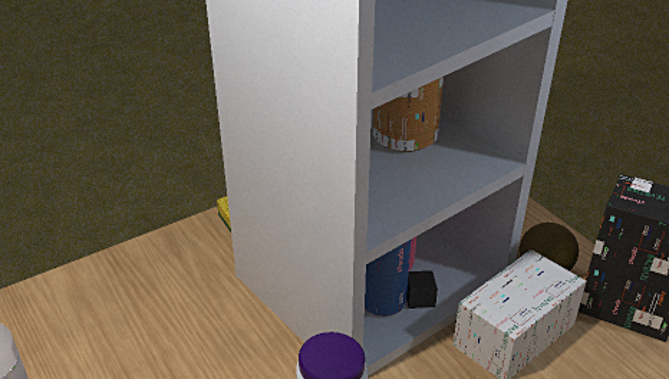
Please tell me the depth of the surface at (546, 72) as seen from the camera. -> 79.0 cm
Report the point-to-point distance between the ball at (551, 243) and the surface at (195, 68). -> 206.6 cm
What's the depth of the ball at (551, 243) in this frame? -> 94.4 cm
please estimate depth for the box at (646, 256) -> 85.7 cm
